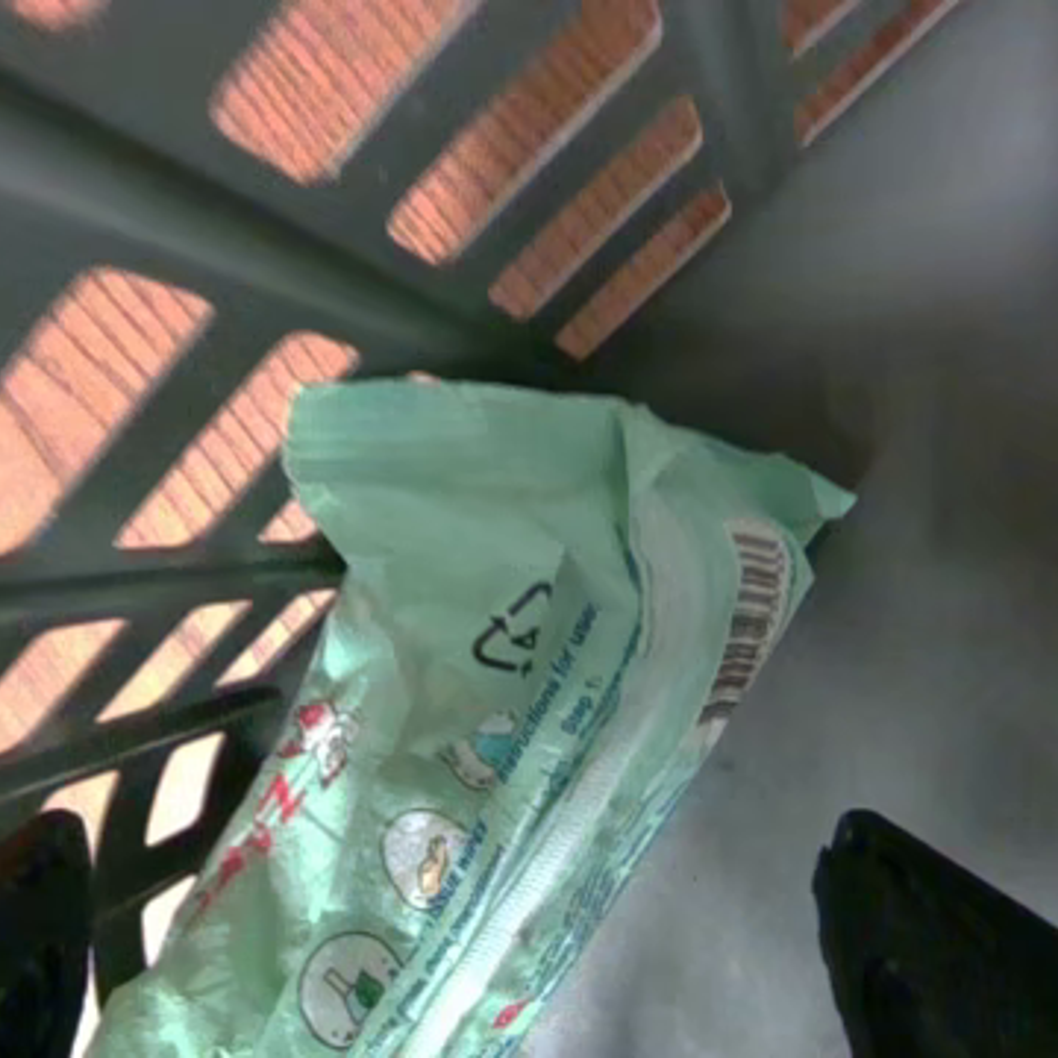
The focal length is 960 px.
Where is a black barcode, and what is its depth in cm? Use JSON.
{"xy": [756, 618], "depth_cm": 11.5}
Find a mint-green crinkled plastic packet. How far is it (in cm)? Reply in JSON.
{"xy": [568, 542], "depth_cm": 9.3}
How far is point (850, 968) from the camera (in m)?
0.083
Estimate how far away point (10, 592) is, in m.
0.076
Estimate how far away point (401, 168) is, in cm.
6.7
